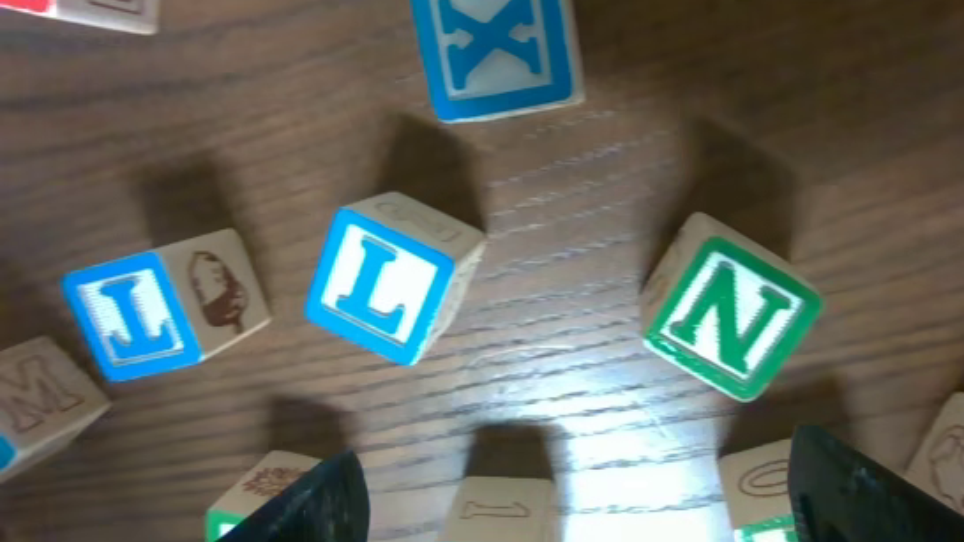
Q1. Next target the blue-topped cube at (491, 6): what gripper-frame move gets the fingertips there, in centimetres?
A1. left by 1.4 cm, up by 7.2 cm and forward by 5.4 cm

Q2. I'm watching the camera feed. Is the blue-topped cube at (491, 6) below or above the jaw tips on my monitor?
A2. above

